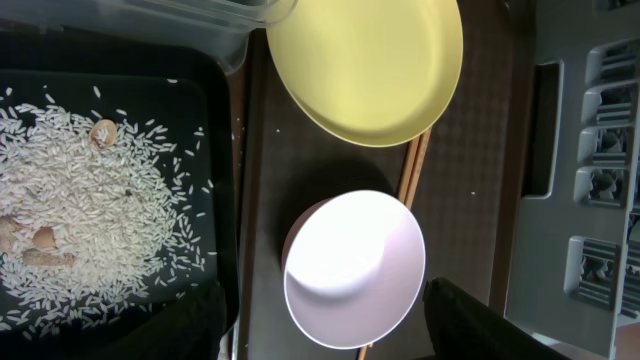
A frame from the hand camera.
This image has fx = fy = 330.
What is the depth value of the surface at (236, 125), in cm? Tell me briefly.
Close to 24.1 cm.
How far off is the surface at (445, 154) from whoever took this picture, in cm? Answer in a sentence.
It's roughly 32.6 cm from the lens.
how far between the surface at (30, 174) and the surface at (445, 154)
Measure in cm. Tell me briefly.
~32.7 cm
